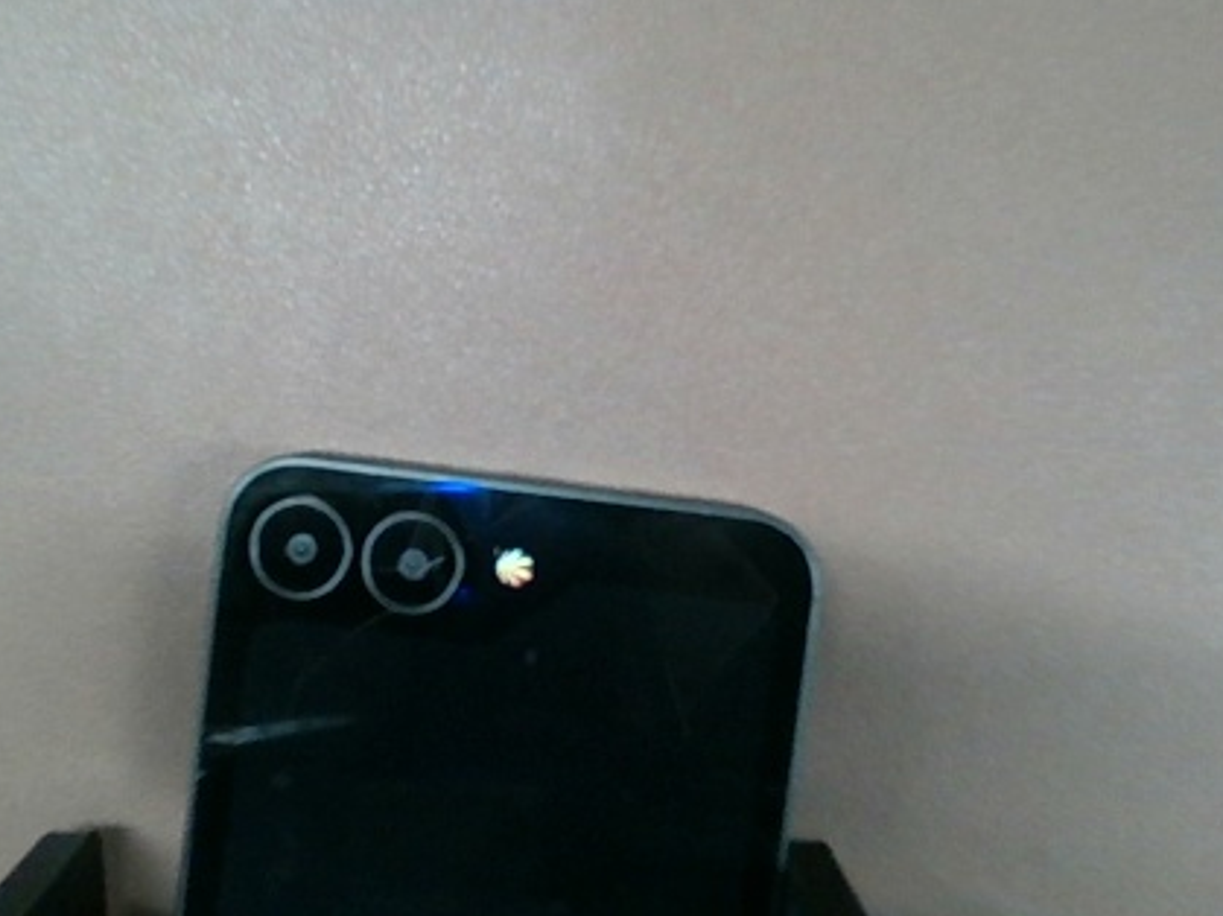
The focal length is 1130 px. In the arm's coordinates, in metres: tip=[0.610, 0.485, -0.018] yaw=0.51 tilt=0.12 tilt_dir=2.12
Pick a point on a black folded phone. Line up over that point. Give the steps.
Black folded phone: pixel (491, 806)
Where the gripper would land: (446, 867)
Offset right in the picture ≈ 0.007 m
Offset up in the picture ≈ 0.017 m
Picture right, in the arm's axes = (cos(yaw), sin(yaw)) = (cos(0.51), sin(0.51)) = (0.873, 0.488)
Picture up, in the arm's axes = (-sin(yaw), cos(yaw)) = (-0.488, 0.873)
Move = offset right × picture right + offset up × picture up = 0.007 × (0.873, 0.488) + 0.017 × (-0.488, 0.873) = (-0.002, 0.018) m
Target = tip + move = (0.610, 0.485) + (-0.002, 0.018) = (0.608, 0.503) m
Distance to move = √((-0.002)² + 0.018²) = 0.018 m
Lined up before the move (within 0.02 m)? 0.018 < 0.02, so yes
